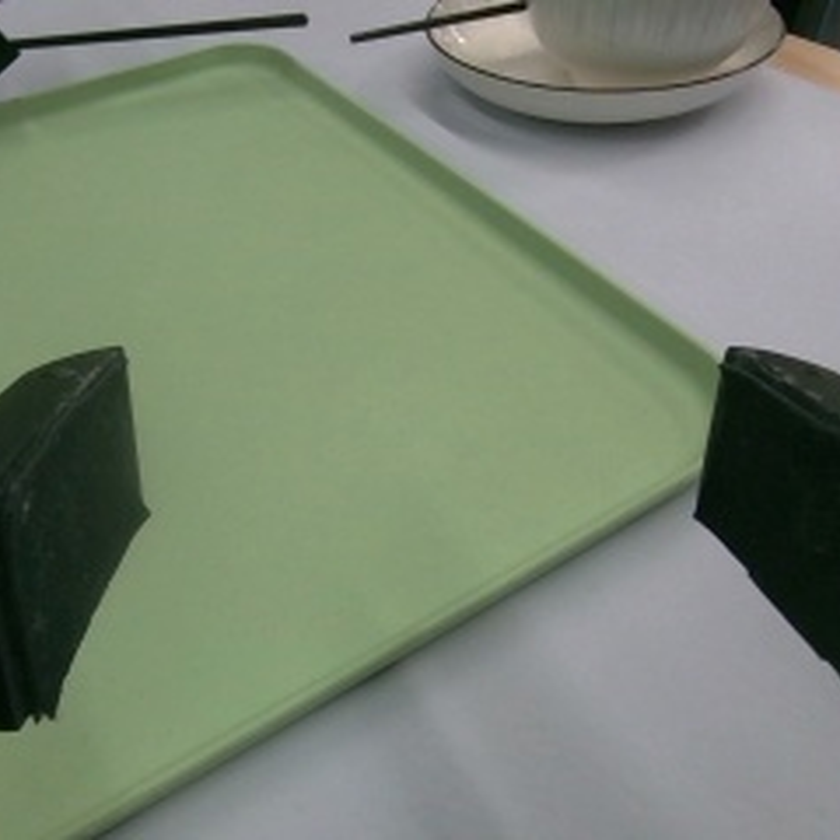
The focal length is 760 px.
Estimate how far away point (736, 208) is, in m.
0.323
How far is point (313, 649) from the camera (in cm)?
19.2
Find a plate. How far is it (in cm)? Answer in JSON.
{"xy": [565, 99], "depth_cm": 34.8}
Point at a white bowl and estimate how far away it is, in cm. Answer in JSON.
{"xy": [652, 36], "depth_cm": 33.8}
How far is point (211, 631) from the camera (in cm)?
19.7
